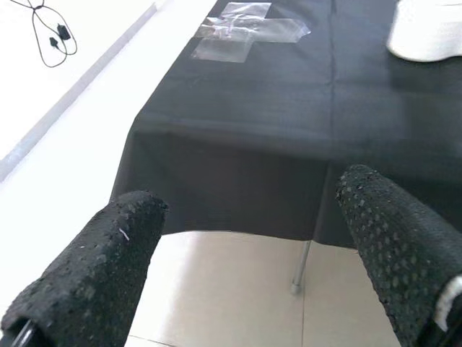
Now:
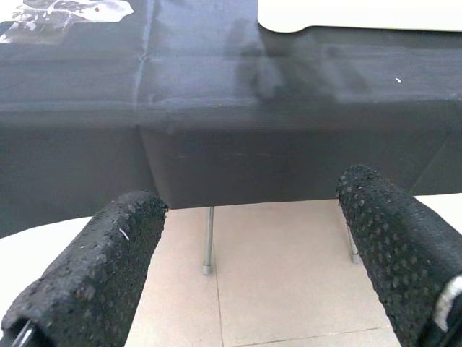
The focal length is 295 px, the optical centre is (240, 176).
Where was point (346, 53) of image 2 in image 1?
out of view
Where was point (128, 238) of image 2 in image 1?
on the gripper
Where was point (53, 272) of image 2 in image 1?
on the gripper
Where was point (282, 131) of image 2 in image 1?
out of view
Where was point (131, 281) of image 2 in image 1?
on the gripper
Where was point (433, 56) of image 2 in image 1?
out of view
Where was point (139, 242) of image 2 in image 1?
on the gripper
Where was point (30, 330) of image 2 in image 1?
on the gripper
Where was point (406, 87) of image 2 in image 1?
out of view
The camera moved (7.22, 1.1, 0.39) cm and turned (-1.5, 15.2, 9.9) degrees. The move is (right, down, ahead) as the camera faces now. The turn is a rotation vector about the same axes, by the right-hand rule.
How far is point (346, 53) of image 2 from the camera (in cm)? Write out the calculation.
In image 1: out of view, so can't triangulate
Depth ≈ 25.1 cm
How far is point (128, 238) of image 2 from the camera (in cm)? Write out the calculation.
In image 1: it moves with the camera, so can't triangulate
Depth ≈ 7.2 cm
